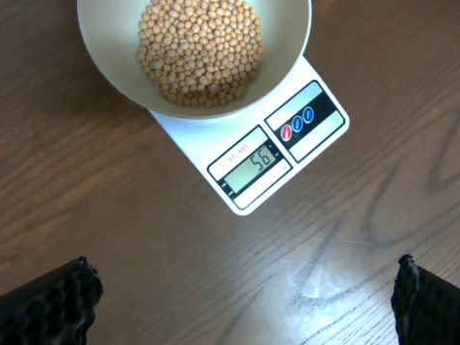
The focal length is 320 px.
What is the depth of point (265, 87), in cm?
25.5
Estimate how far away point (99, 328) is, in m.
0.304
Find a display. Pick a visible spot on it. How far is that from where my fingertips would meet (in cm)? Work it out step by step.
Where the fingertips would meet: pixel (246, 282), depth ≈ 9.5 cm
Display: pixel (260, 160), depth ≈ 31.1 cm
Forward = object depth - fingertip depth = 31.1 - 9.5 = 21.6 cm
Right of the fingertips ≈ 1.2 cm
Down from the fingertips ≈ -4.3 cm
Distance = √(forward² + right² + down²) = √(21.6² + 1.2² + (-4.3)²) = 22.1 cm
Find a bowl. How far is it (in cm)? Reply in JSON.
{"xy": [108, 12], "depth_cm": 24.8}
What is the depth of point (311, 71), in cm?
31.6
